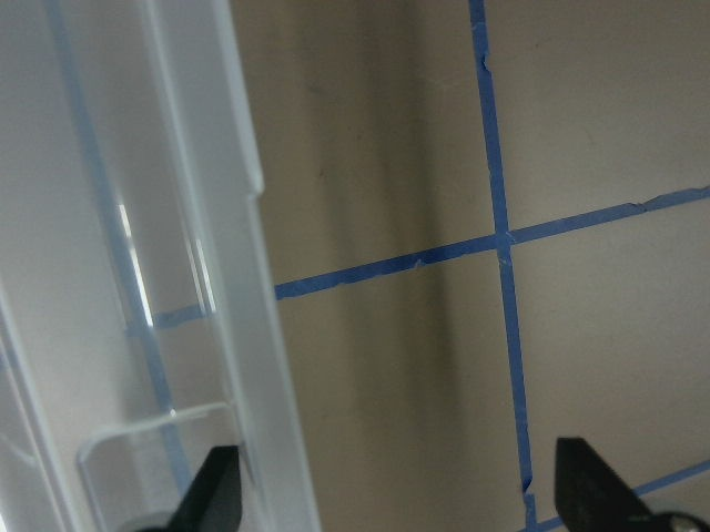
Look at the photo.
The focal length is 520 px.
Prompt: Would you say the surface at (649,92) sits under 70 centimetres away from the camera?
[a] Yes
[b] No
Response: a

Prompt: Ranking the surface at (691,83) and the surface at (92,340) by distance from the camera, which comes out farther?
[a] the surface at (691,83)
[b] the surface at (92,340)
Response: a

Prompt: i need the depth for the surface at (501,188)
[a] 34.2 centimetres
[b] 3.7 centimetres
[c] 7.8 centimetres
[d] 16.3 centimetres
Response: a

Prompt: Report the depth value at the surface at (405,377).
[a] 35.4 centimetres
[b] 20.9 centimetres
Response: a

